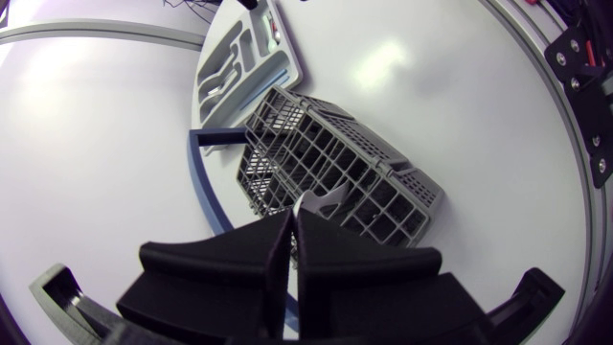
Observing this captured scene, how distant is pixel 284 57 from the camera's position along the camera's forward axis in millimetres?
386

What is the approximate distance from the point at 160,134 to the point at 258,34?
0.571 meters

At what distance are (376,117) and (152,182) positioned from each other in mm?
718

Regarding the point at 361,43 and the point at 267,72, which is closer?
the point at 361,43

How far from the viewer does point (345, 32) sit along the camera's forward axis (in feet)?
1.007

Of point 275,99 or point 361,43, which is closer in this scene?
point 275,99

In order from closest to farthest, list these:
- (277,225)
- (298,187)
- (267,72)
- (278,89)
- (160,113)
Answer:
(277,225) < (298,187) < (278,89) < (267,72) < (160,113)

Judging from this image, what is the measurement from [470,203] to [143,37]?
102.7 centimetres

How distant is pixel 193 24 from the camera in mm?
1028

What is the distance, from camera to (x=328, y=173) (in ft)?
0.631

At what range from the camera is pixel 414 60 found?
0.236m

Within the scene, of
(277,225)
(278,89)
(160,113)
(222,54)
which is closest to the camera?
(277,225)

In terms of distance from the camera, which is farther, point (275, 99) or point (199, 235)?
point (199, 235)

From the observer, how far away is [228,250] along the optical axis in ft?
0.164

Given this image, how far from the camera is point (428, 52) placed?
0.721 ft

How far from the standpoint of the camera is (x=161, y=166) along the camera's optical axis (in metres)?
0.679

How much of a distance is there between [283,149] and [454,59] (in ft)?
0.786

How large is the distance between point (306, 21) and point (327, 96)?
168 mm

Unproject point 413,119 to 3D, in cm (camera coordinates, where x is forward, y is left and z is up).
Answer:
(24.4, -14.7, 4.7)

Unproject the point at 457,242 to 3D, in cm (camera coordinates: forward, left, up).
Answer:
(19.8, -19.7, -10.7)

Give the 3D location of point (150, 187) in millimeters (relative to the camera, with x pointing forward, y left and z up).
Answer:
(617, 501, -106)

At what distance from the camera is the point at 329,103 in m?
0.316

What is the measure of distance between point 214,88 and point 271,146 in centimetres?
46.8
